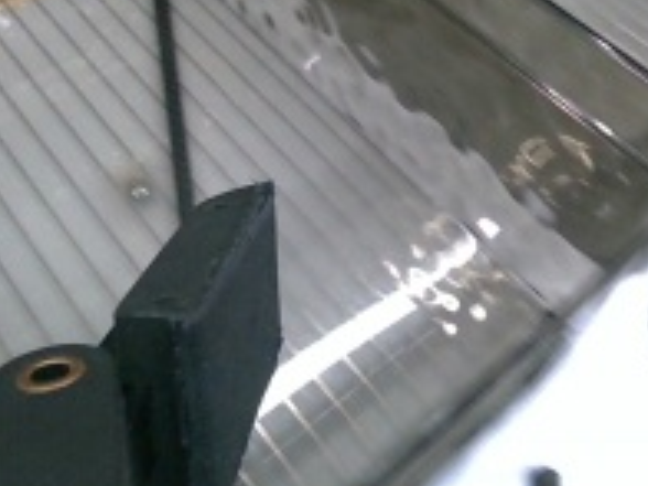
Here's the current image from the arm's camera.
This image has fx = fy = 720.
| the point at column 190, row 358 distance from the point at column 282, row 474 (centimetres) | 13.4 |
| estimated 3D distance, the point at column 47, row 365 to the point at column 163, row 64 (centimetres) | 21.7 |
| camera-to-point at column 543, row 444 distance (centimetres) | 20.2 |
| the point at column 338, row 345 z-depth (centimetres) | 21.5 |
